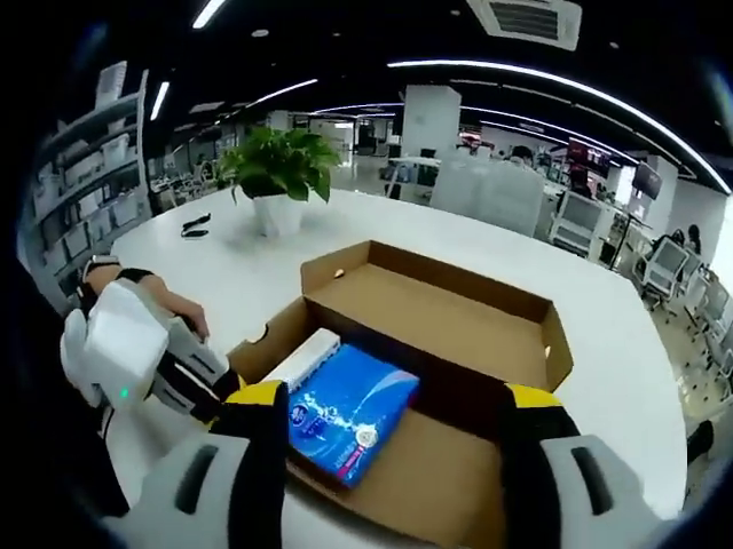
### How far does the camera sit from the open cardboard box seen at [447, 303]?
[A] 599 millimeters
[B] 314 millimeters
[B]

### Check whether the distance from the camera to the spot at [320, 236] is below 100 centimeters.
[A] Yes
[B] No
[A]

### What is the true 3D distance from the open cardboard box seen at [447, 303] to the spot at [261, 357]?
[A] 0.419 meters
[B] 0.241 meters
[B]

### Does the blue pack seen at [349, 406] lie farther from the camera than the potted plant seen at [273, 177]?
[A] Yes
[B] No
[B]

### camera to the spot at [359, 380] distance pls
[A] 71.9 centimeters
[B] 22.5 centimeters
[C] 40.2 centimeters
[B]

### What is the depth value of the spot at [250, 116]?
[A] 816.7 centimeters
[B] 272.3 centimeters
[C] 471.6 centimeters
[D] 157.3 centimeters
[C]

